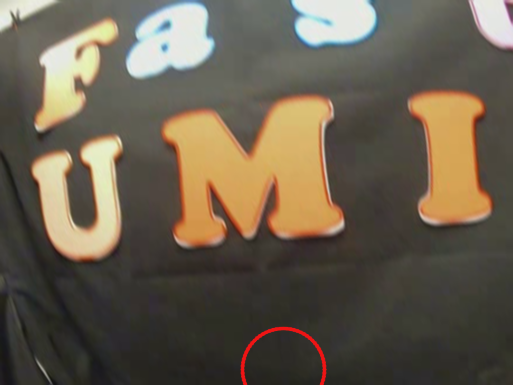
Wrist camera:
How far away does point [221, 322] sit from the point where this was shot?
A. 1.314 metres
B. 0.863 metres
B
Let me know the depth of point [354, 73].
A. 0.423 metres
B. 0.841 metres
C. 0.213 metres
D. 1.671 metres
B
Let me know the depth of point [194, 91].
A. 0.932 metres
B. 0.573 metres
A
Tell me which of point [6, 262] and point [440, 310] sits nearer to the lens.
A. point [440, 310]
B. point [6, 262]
A
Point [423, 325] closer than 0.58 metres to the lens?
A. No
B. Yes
A
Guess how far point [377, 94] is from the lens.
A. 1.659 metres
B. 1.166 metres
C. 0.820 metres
C
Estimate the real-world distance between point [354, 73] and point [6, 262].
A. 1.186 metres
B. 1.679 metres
A
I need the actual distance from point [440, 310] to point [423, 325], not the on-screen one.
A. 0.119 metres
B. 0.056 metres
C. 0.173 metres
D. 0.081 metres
B
